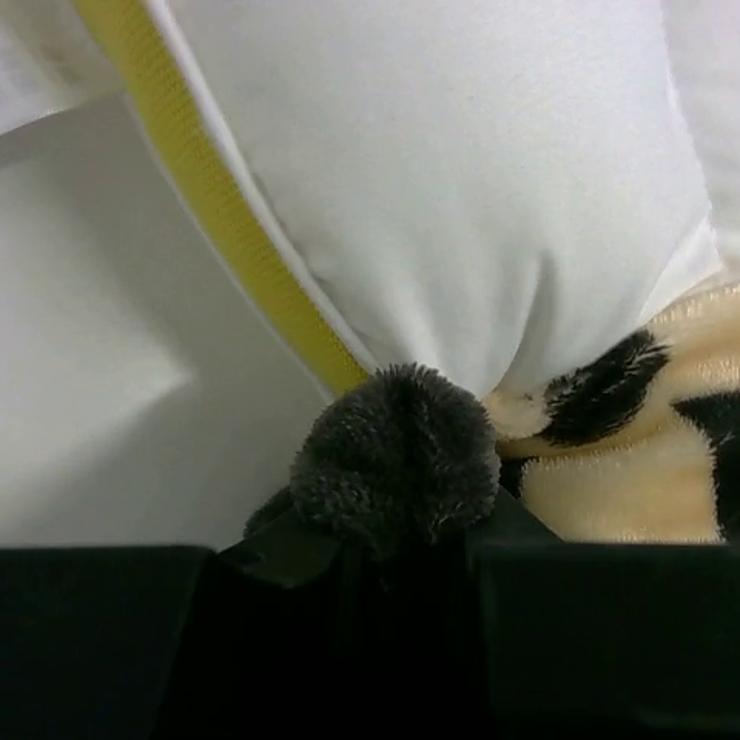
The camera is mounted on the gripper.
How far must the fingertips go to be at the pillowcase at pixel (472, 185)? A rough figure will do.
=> about 6 centimeters
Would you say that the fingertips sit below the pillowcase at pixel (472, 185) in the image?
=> yes
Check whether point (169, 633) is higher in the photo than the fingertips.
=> no
